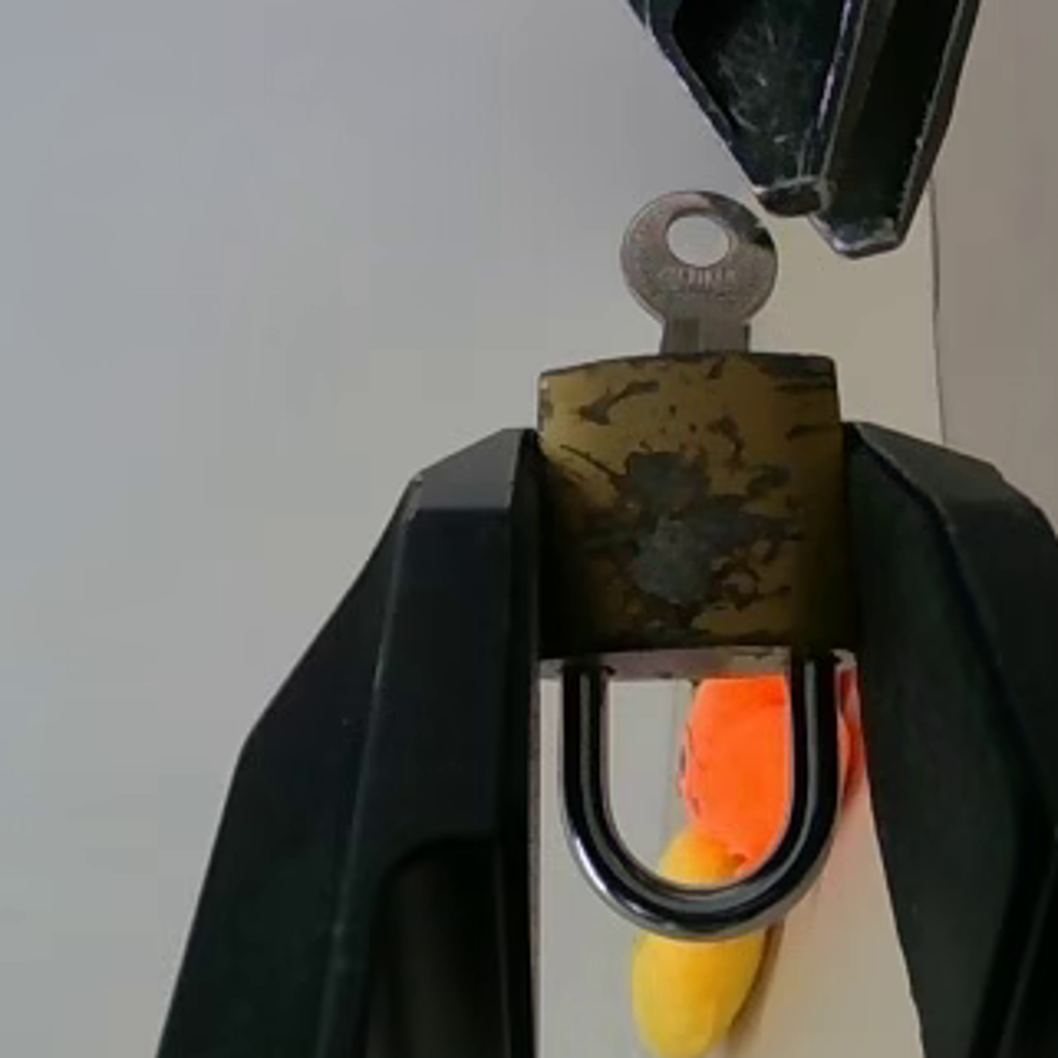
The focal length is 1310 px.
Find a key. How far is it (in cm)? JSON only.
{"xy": [703, 271], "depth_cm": 10.0}
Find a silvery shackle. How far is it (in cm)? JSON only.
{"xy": [697, 812], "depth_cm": 44.1}
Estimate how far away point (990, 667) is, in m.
0.068
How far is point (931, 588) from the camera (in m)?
0.078
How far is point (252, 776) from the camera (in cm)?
6.6
